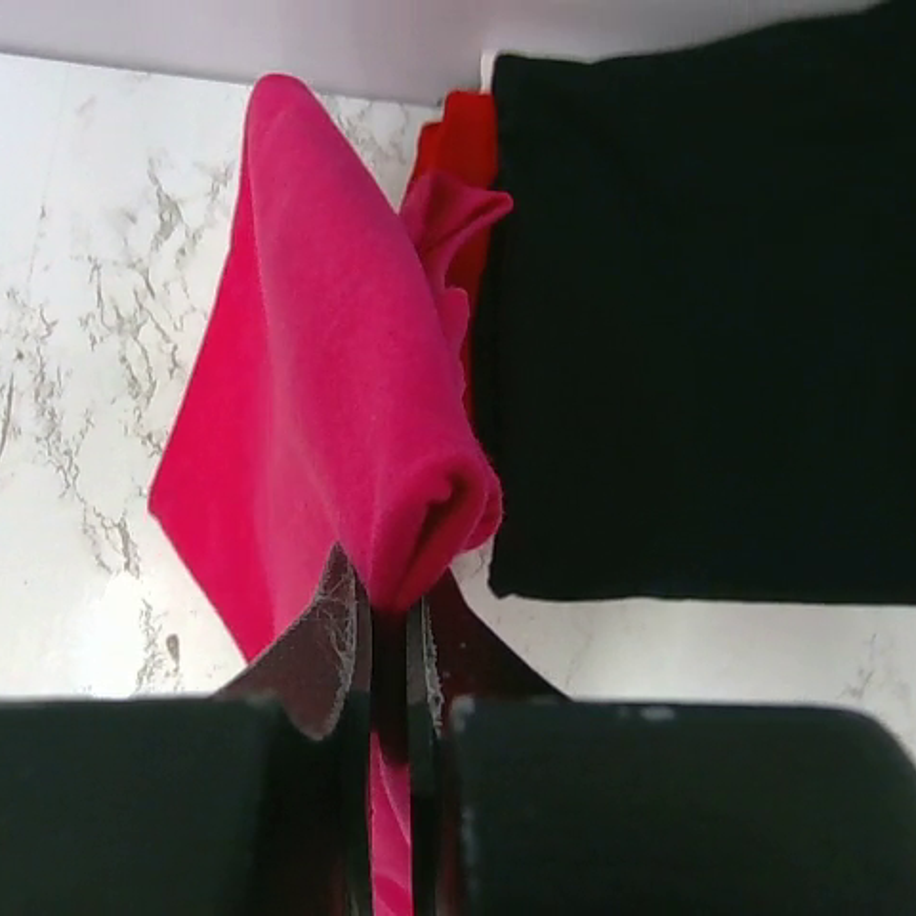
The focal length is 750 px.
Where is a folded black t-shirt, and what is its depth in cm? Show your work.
Location: (733, 325)
Endpoints: (711, 45), (718, 600)
Apparent size = √((718 - 711)² + (600 - 45)²) = 555 px
Real size ≈ 24.0 cm
Distance = focal length · real size / apparent size = 750 · 24.0 / 555 = 32.4 cm
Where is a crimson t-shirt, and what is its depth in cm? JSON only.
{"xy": [321, 382], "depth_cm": 13.9}
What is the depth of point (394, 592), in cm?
11.3
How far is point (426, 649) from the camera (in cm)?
9.3
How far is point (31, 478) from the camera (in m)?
0.404
